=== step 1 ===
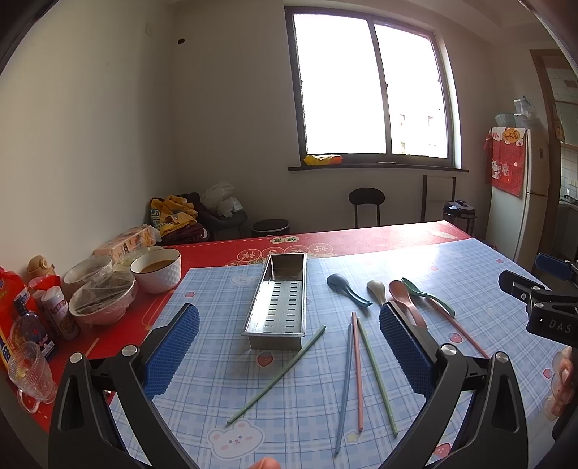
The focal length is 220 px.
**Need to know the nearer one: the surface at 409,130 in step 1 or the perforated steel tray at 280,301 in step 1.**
The perforated steel tray at 280,301 in step 1.

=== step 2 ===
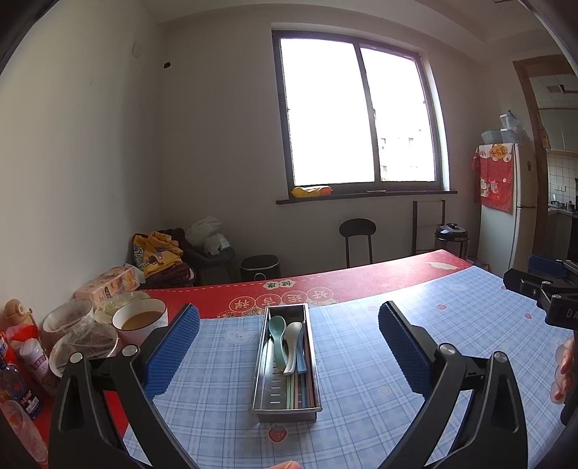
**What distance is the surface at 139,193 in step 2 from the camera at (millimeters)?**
1007mm.

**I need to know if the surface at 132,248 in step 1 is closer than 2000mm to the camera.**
Yep.

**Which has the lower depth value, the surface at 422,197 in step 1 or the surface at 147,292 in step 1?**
The surface at 147,292 in step 1.

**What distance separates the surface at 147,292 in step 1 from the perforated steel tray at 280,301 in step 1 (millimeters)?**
358mm.

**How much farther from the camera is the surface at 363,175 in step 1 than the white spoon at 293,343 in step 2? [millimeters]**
1046mm.

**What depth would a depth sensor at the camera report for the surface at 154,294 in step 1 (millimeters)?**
485mm.

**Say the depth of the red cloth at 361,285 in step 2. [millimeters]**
626mm.

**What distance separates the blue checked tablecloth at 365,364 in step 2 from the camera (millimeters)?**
329mm.

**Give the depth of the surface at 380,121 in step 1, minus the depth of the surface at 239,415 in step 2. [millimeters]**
1175mm.

